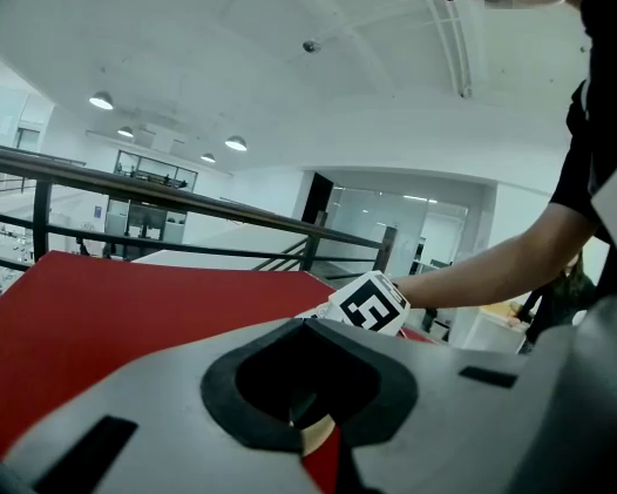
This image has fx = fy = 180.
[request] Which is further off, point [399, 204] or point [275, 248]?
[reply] Point [399, 204]
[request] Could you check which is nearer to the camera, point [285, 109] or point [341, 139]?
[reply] Point [341, 139]
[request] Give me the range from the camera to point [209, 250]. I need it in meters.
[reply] Approximately 0.8 metres
